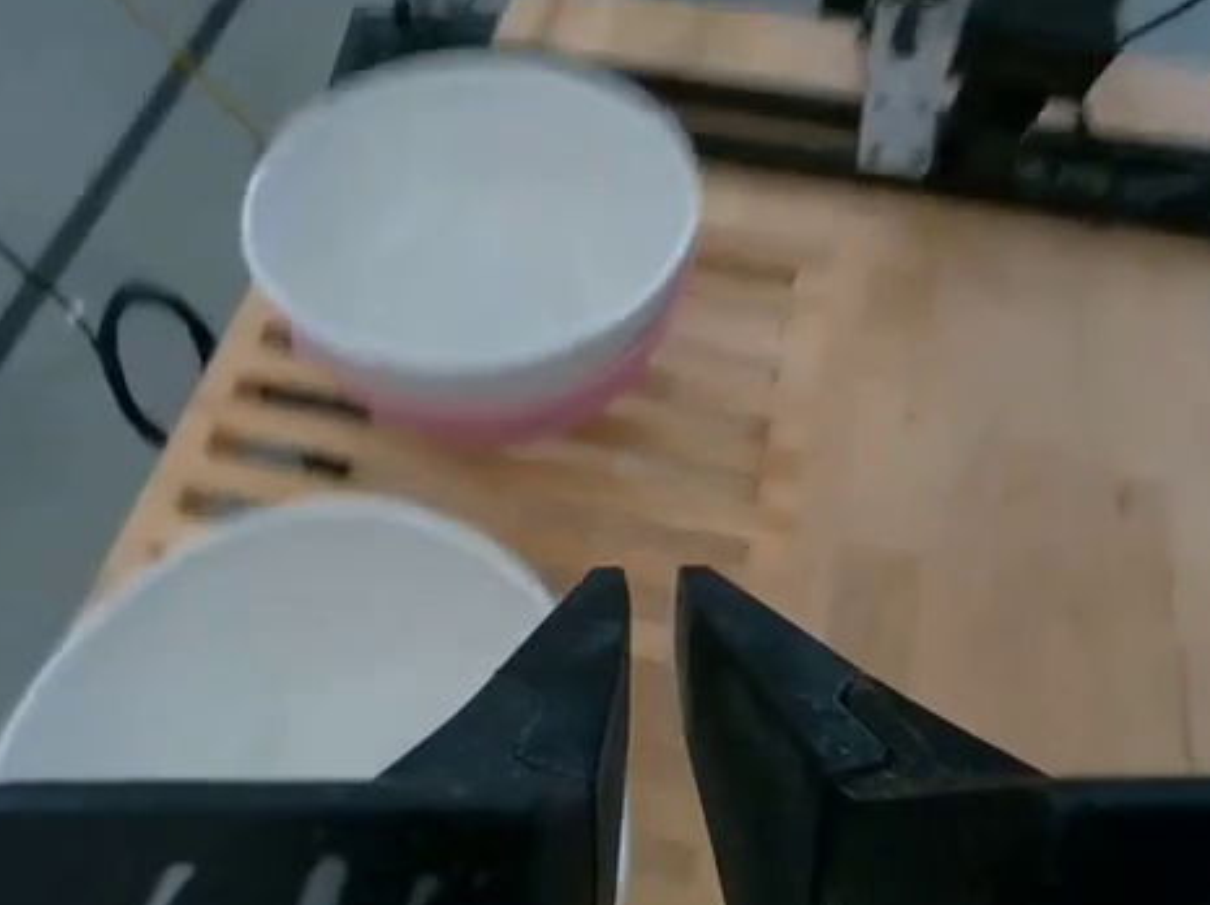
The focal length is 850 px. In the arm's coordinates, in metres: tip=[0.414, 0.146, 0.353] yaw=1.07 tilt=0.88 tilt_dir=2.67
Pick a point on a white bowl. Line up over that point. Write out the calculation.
White bowl: at (469, 209)
Spot straight below the gripper: (649, 815)
Offset right in the image ≈ -0.065 m
Offset up in the image ≈ 0.219 m
Image right, in the arm's axes = (cos(yaw), sin(yaw)) = (cos(1.07), sin(1.07)) = (0.480, 0.877)
Image up, in the arm's axes = (-sin(yaw), cos(yaw)) = (-0.877, 0.480)
Move = offset right * image right + offset up * image up = -0.065 * (0.480, 0.877) + 0.219 * (-0.877, 0.480) = (-0.223, 0.048) m
Goal = tip + move = (0.414, 0.146) + (-0.223, 0.048) = (0.191, 0.194) m
Distance to move = sqrt((-0.223)^2 + 0.048^2) = 0.228 m
Lined up before the move (within 0.02 m)? 0.228 >= 0.02, so no
